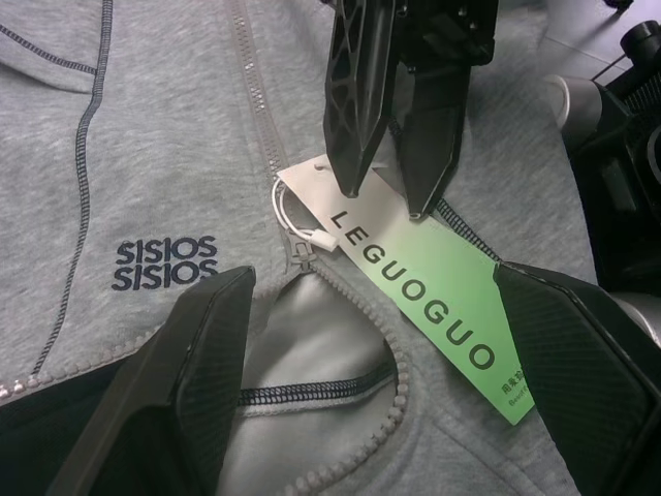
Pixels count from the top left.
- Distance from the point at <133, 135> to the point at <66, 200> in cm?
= 4.6
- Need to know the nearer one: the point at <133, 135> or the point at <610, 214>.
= point at <133, 135>
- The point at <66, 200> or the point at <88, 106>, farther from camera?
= point at <88, 106>
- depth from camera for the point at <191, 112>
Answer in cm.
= 21.5
